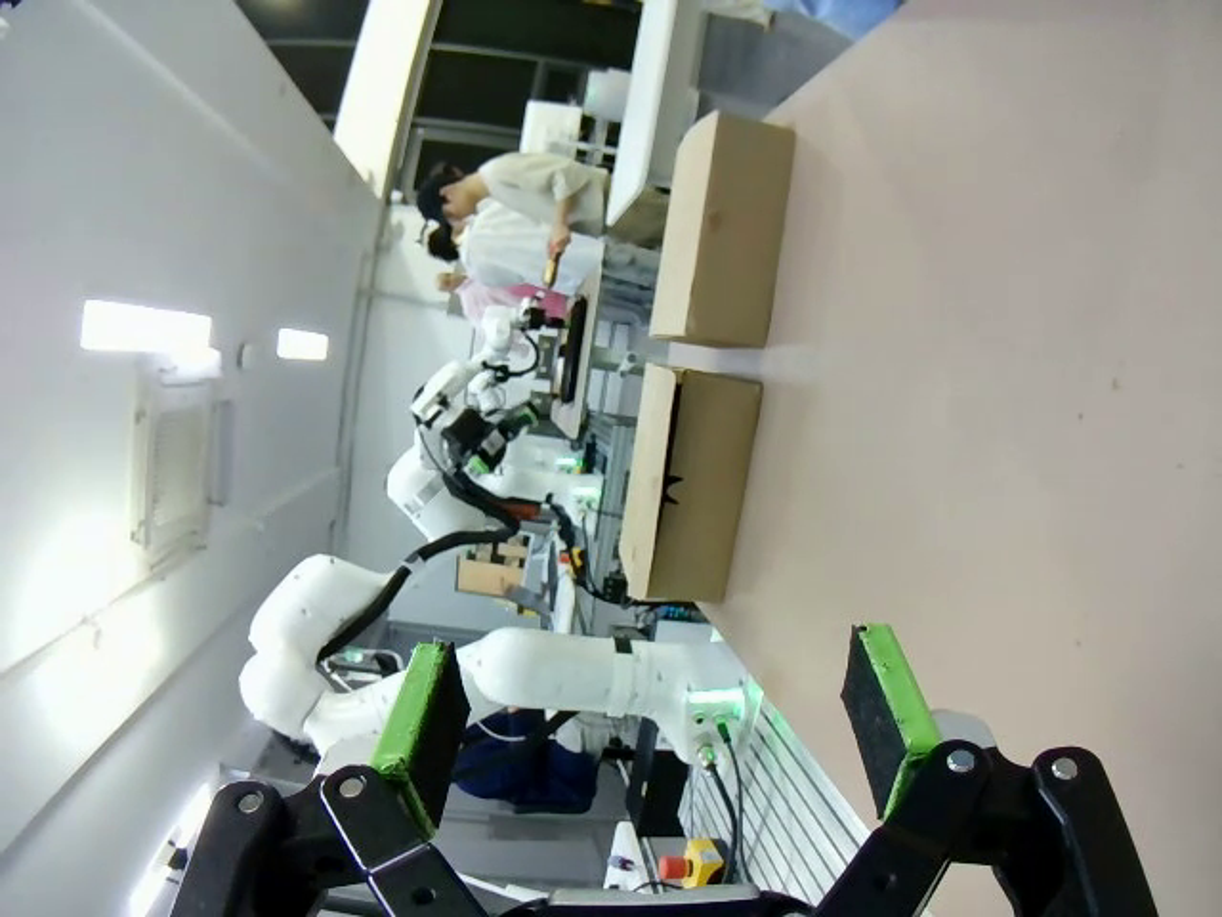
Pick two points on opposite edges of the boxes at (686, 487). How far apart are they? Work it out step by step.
Actual size ~ 23.7 cm
Edge pixels: (669, 600), (705, 373)
Size in pixels = sqrt((705 - 669)**2 + (600 - 373)**2) = 230 px
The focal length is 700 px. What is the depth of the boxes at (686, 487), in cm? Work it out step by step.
Distance = focal length * actual size / size in pixels = 700 * 23.7 / 230 = 72.1 cm
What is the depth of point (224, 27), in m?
2.30
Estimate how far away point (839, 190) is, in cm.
55.8
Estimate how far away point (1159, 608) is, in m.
0.22
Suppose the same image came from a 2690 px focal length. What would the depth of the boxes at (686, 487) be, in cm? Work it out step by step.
Distance = focal length * actual size / size in pixels = 2690 * 23.7 / 230 = 277.2 cm
